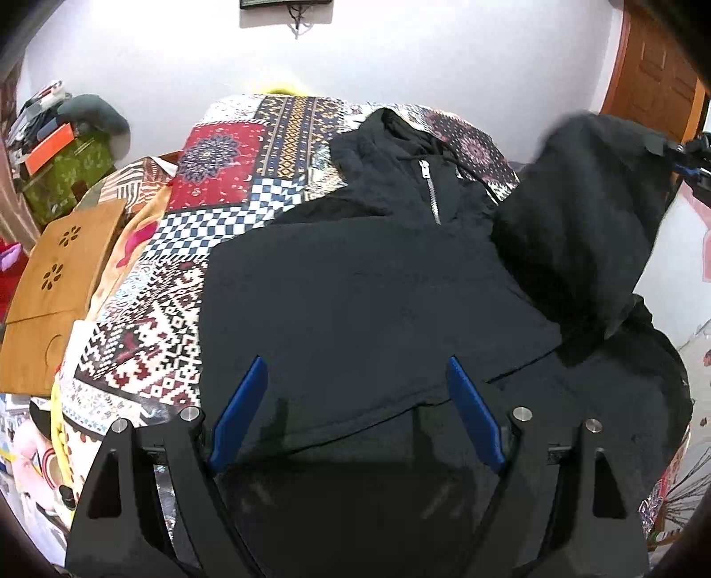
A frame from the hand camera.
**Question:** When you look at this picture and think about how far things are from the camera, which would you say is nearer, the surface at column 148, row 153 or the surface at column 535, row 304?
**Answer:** The nearer one is the surface at column 535, row 304.

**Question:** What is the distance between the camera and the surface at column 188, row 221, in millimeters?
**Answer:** 345 mm from the camera.

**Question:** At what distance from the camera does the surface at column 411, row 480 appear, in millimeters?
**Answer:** The camera is 145 mm from the surface at column 411, row 480.

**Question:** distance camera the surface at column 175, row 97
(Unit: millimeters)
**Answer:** The depth is 848 mm.

